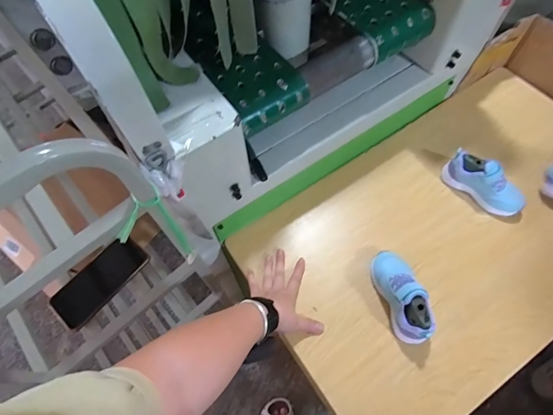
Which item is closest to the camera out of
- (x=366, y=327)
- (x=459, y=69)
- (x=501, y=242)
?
(x=366, y=327)

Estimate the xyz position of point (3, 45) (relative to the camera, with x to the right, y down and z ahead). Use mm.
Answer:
(-965, -574, 1188)

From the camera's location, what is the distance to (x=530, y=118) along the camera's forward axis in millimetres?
831

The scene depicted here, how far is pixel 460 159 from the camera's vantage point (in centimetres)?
70.9

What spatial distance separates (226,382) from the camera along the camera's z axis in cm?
42.7

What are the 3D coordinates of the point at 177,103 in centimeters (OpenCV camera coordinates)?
(-13.7, -14.4, 47.7)

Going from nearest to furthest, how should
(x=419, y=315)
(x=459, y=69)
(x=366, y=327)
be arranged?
(x=419, y=315), (x=366, y=327), (x=459, y=69)

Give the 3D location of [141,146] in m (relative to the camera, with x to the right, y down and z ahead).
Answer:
(-0.153, -0.069, 0.388)

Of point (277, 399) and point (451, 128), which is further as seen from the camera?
point (277, 399)

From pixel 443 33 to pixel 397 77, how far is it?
107 millimetres

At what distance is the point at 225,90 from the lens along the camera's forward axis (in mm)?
561

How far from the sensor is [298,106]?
58.5cm

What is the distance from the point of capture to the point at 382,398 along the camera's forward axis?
23.15 inches

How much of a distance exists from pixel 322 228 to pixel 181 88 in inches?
14.95

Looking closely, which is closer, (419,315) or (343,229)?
(419,315)

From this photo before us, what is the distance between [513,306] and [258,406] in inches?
37.17

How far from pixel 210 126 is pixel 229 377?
321 millimetres

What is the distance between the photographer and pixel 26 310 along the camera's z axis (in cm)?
137.6

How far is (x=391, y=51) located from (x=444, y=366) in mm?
548

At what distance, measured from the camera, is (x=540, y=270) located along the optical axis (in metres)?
0.674

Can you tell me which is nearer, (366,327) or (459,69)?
(366,327)

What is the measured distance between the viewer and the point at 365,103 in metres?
0.697

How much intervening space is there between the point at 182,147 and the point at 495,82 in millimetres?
824
